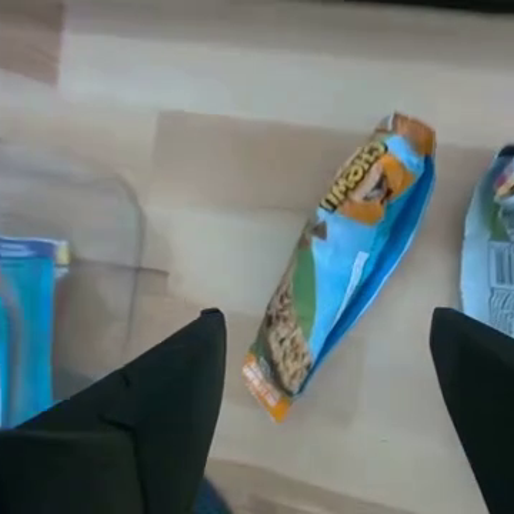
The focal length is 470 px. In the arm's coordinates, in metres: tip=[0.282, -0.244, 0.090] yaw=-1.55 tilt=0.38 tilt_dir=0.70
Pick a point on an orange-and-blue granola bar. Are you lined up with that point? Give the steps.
Orange-and-blue granola bar: pixel (341, 257)
Spot straight below the gripper: (370, 286)
Gap right in the picture ≈ -0.011 m
Gap up in the picture ≈ 0.013 m
Picture right, in the arm's axes = (cos(yaw), sin(yaw)) = (cos(-1.55), sin(-1.55)) = (0.021, -1.000)
Picture up, in the arm's axes = (-sin(yaw), cos(yaw)) = (1.000, 0.021)
Move = gap right * picture right + gap up * picture up = -0.011 * (0.021, -1.000) + 0.013 * (1.000, 0.021) = (0.013, 0.011) m
Target = tip + move = (0.282, -0.244) + (0.013, 0.011) = (0.295, -0.233) m
Distance to move = sqrt(0.013^2 + 0.011^2) = 0.017 m
Lined up (within 0.02 m)? 0.017 < 0.02, so yes
